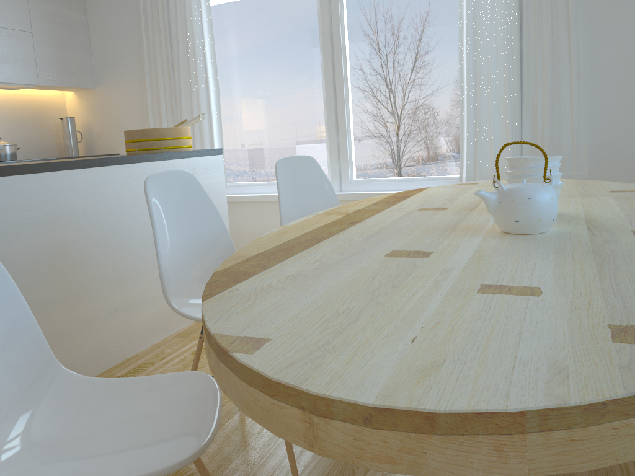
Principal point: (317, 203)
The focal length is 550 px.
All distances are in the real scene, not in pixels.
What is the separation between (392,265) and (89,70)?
4676 millimetres

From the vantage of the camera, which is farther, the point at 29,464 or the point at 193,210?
the point at 193,210

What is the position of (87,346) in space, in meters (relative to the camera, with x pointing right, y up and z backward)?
(-1.00, -0.62, -2.38)

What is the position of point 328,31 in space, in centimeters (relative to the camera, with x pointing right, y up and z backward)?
(9, 128, -410)

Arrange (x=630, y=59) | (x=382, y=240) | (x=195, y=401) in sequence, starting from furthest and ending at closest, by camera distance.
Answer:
(x=630, y=59), (x=382, y=240), (x=195, y=401)

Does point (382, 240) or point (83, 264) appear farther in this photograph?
point (83, 264)

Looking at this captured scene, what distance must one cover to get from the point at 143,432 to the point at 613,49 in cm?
341

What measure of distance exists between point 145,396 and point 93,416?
104 mm

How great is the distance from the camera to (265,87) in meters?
4.41

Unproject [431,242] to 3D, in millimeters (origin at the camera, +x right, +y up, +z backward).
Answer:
(256, -87, -1236)

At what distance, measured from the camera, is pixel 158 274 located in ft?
9.19

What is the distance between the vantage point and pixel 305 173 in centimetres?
256

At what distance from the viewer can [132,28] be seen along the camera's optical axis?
4754 mm

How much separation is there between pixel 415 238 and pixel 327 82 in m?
3.04

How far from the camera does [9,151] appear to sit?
4339 mm

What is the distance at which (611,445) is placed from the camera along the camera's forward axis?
50 cm

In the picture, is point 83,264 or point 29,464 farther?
point 83,264

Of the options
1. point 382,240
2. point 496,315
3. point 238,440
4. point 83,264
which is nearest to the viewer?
point 496,315

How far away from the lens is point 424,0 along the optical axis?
151 inches

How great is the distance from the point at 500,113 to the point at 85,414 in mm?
3099

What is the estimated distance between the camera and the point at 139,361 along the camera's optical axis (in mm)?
2554

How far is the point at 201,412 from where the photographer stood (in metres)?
1.06

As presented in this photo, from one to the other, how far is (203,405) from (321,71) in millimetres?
3434
